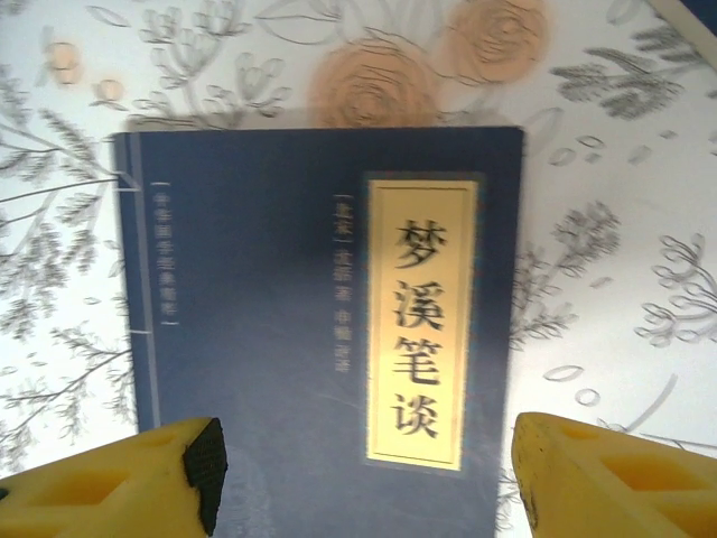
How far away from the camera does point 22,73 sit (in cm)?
15.0

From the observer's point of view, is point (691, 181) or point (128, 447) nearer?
point (128, 447)

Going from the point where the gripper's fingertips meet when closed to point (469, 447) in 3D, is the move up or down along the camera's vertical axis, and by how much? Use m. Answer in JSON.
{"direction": "down", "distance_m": 0.022}

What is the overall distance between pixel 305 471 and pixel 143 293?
0.083m

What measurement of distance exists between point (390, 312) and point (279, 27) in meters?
0.095

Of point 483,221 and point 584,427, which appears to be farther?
point 483,221

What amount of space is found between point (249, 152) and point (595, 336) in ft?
0.401

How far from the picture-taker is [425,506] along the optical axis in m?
0.147

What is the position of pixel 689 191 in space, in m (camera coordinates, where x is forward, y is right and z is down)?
(0.126, 0.095, -0.023)

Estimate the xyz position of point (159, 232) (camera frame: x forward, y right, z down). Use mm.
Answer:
(144, -67, -12)

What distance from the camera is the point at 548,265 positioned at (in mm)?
135

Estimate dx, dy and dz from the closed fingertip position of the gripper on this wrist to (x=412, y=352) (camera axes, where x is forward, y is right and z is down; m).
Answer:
(0.044, 0.015, -0.009)

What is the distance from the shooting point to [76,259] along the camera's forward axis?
0.160 meters

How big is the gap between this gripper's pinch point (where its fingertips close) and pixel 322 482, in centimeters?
7.0

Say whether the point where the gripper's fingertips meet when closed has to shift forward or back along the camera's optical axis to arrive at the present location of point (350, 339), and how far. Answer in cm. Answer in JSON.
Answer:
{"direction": "forward", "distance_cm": 4.6}

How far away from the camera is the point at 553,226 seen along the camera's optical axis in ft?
0.437

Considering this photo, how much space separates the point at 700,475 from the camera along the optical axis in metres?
0.064

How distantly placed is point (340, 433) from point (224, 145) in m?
0.100

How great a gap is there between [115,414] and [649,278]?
195 mm

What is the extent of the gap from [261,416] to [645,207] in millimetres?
138

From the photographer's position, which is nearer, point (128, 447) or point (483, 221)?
point (128, 447)

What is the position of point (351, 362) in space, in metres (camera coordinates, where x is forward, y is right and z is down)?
(0.141, -0.003, 0.030)

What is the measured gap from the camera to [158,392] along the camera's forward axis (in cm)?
15.5

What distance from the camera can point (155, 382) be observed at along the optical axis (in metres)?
0.154

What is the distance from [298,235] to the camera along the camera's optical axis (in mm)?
136
